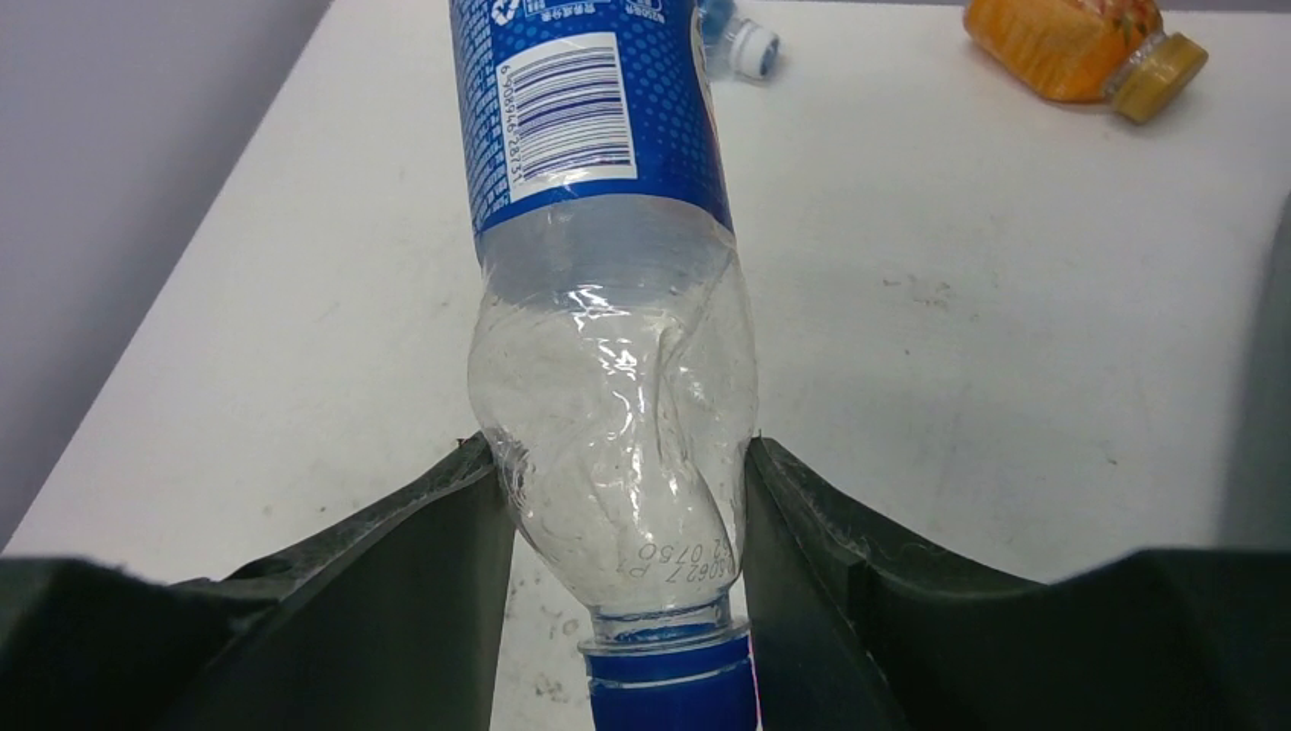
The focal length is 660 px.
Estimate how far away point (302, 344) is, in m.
0.49
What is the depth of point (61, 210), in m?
0.52
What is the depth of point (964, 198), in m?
0.37
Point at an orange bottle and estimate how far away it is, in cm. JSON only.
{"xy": [1090, 52], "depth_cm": 33.8}
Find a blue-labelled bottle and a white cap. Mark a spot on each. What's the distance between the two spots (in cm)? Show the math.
Blue-labelled bottle: at (611, 372), depth ≈ 11.1 cm
White cap: at (755, 46), depth ≈ 43.2 cm
Gap across the image ≈ 22.5 cm
Depth gap = 43.2 − 11.1 = 32.1 cm
Distance = √(gap across the image² + depth gap²) = √(22.5² + 32.1²) = 39.2 cm
